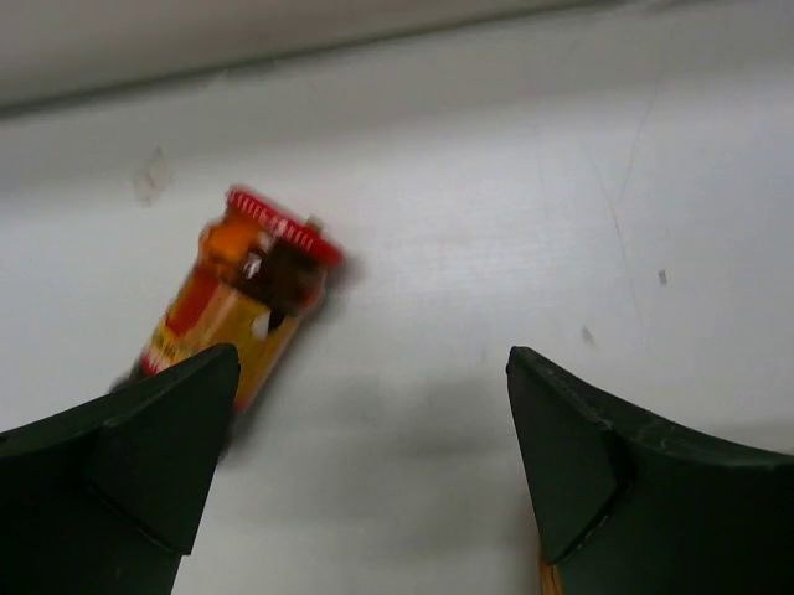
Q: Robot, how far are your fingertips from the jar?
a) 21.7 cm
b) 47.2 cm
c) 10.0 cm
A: c
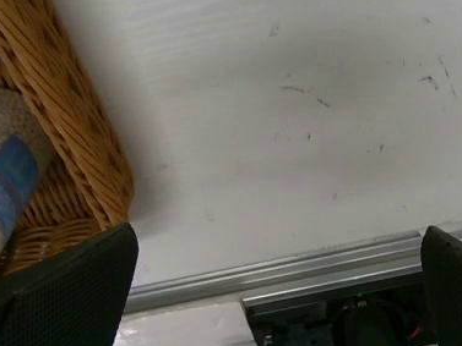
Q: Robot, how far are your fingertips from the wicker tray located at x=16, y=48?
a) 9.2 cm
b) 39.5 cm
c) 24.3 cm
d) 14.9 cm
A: d
